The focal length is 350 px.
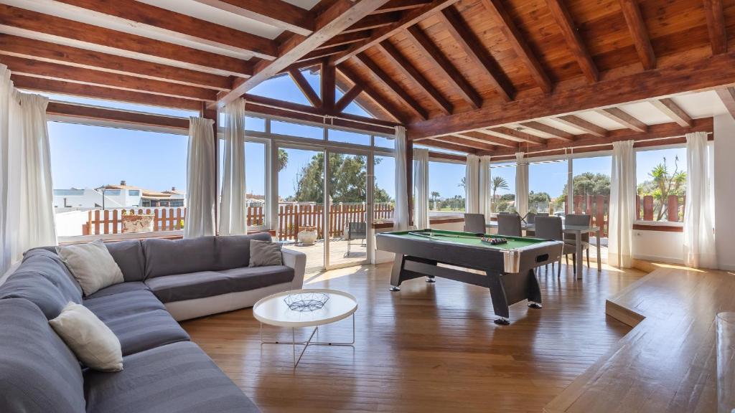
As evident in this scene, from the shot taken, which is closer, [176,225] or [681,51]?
[681,51]

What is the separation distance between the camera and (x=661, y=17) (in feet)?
11.6

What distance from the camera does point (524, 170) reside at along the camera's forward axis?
8.34 m

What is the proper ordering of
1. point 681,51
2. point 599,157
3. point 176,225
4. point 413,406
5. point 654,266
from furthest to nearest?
point 599,157, point 654,266, point 176,225, point 681,51, point 413,406

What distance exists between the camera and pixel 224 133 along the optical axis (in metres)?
4.76

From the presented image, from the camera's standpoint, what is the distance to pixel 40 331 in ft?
4.95

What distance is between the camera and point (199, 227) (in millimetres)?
4637

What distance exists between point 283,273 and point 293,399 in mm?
2035

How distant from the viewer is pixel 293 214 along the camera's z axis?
19.0 ft

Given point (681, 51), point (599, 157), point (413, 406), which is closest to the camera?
point (413, 406)

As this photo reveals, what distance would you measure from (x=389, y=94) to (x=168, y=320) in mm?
5102

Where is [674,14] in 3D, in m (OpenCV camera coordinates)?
(3.02, -1.89, 3.47)

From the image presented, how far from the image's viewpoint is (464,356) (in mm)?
2799

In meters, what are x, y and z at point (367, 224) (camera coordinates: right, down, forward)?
(0.01, 0.35, 6.65)

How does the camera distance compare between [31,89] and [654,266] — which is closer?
[31,89]

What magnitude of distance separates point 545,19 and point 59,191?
19.6 ft

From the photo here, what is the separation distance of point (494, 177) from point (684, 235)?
3.90m

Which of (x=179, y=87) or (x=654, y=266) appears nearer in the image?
(x=179, y=87)

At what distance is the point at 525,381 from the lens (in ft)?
7.89

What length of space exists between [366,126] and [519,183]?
417 centimetres

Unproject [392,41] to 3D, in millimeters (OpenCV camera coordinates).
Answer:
(370, -2392, 5121)

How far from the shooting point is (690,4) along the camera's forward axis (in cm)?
335

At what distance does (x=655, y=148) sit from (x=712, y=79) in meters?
3.75
